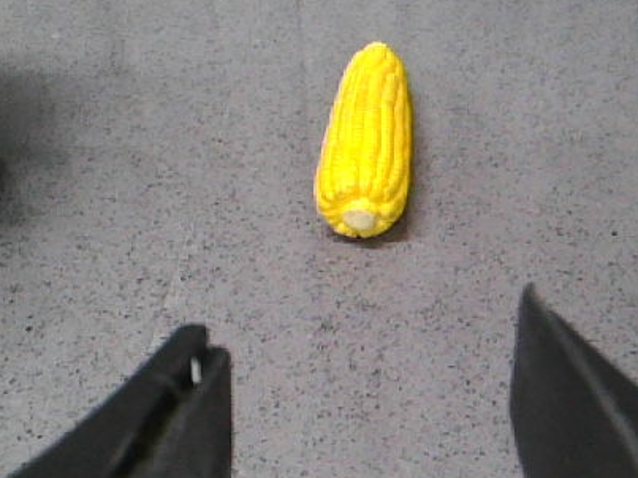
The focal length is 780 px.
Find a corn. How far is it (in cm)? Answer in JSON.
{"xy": [361, 182], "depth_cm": 40.6}
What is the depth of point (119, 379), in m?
0.36
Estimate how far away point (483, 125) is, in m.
0.51
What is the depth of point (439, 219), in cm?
44.1
